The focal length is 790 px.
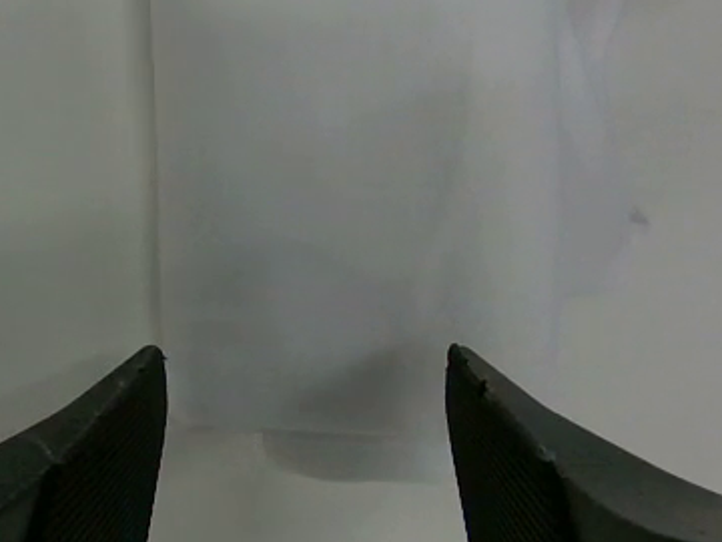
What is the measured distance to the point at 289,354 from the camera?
193mm

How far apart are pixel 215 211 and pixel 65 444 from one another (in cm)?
9.3

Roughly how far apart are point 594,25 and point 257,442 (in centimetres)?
17.3

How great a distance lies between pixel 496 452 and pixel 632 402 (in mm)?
222

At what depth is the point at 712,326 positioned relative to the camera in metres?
0.34

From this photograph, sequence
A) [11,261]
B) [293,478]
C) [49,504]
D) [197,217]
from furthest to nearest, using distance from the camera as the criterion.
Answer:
[293,478], [197,217], [11,261], [49,504]

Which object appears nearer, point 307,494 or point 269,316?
point 269,316

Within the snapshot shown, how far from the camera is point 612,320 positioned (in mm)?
297

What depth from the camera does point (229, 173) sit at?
7.11 inches

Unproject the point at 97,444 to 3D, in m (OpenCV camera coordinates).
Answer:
(-0.034, 0.022, 0.099)

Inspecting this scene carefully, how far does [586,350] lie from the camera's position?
0.29 m

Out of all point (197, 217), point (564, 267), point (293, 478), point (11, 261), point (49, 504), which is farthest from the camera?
point (564, 267)

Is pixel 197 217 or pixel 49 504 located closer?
pixel 49 504

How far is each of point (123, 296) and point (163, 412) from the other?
1.56 inches

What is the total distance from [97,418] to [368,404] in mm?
105

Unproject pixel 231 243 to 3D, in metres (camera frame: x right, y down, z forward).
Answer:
(-0.031, -0.006, 0.184)

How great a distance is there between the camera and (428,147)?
189mm

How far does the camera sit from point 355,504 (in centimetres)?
22.9

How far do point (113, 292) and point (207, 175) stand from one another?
0.03 meters

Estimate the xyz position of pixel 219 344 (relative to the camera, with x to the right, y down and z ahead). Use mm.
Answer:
(-34, 18, 188)

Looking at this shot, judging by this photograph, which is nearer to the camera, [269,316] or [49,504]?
[49,504]

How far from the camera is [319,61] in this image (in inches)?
7.09

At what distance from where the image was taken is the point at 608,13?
0.27 metres
